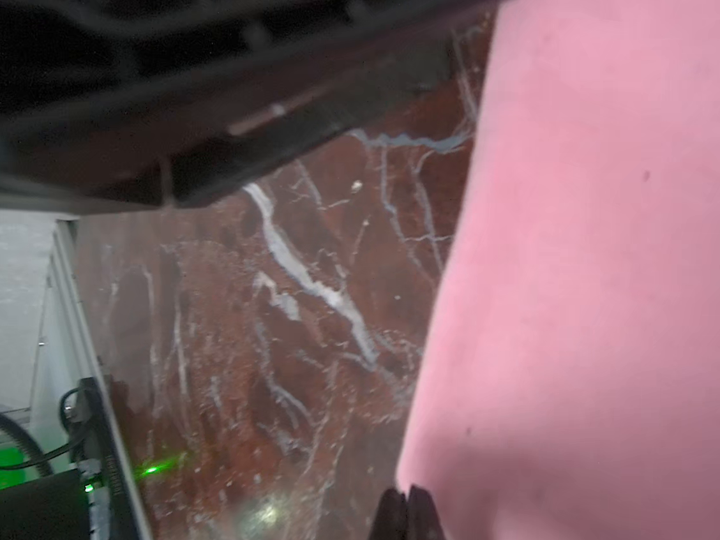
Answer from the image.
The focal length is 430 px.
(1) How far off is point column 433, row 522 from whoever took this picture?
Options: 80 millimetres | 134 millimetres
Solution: 80 millimetres
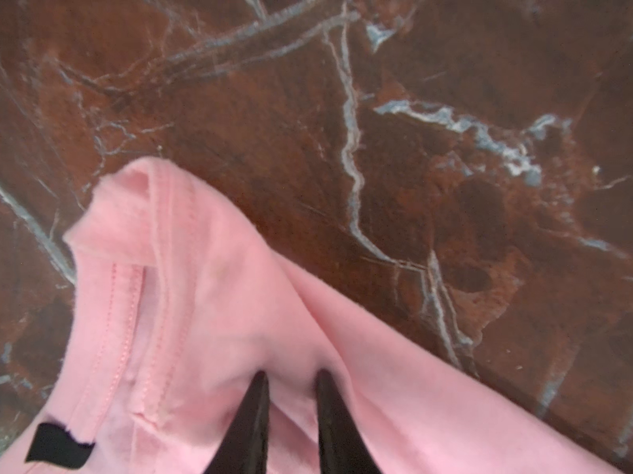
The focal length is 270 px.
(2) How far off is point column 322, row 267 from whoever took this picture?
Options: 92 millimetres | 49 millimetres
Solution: 92 millimetres
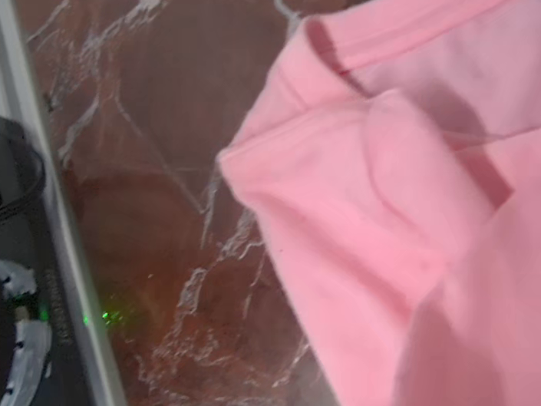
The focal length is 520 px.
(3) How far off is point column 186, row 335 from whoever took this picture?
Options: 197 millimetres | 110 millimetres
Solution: 197 millimetres
